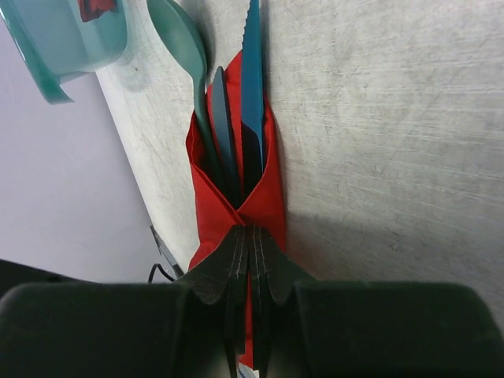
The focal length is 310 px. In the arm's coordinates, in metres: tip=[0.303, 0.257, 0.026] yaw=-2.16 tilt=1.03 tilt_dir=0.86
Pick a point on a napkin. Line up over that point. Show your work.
Napkin: pixel (263, 209)
Going straight down, the gripper lands at: (276, 211)
Offset right in the picture ≈ 0.004 m
Offset up in the picture ≈ 0.012 m
Picture right, in the arm's axes = (cos(yaw), sin(yaw)) = (cos(-2.16), sin(-2.16)) = (-0.556, -0.831)
Picture up, in the arm's axes = (-sin(yaw), cos(yaw)) = (0.831, -0.556)
Move = offset right × picture right + offset up × picture up = 0.004 × (-0.556, -0.831) + 0.012 × (0.831, -0.556) = (0.008, -0.010) m
New position = tip + move = (0.303, 0.257) + (0.008, -0.010) = (0.311, 0.247) m
Length of the move = √(0.008² + (-0.010)²) = 0.013 m
Lined up to begin with (within 0.02 m)? 0.013 < 0.02, so yes
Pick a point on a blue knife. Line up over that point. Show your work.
Blue knife: pixel (221, 114)
Going straight down, the gripper lands at: (276, 211)
Offset right in the picture ≈ -0.043 m
Offset up in the picture ≈ 0.036 m
Picture right, in the arm's axes = (cos(yaw), sin(yaw)) = (cos(-2.16), sin(-2.16)) = (-0.556, -0.831)
Picture up, in the arm's axes = (-sin(yaw), cos(yaw)) = (0.831, -0.556)
Move = offset right × picture right + offset up × picture up = -0.043 × (-0.556, -0.831) + 0.036 × (0.831, -0.556) = (0.054, 0.016) m
New position = tip + move = (0.303, 0.257) + (0.054, 0.016) = (0.357, 0.273) m
Length of the move = √(0.054² + 0.016²) = 0.056 m
Lined up to begin with (within 0.02 m)? 0.056 ≥ 0.02, so no
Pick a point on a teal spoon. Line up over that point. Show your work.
Teal spoon: pixel (177, 31)
Going straight down, the gripper lands at: (276, 211)
Offset right in the picture ≈ -0.074 m
Offset up in the picture ≈ 0.068 m
Picture right, in the arm's axes = (cos(yaw), sin(yaw)) = (cos(-2.16), sin(-2.16)) = (-0.556, -0.831)
Picture up, in the arm's axes = (-sin(yaw), cos(yaw)) = (0.831, -0.556)
Move = offset right × picture right + offset up × picture up = -0.074 × (-0.556, -0.831) + 0.068 × (0.831, -0.556) = (0.098, 0.024) m
New position = tip + move = (0.303, 0.257) + (0.098, 0.024) = (0.401, 0.281) m
Length of the move = √(0.098² + 0.024²) = 0.101 m
Lined up to begin with (within 0.02 m)? 0.101 ≥ 0.02, so no
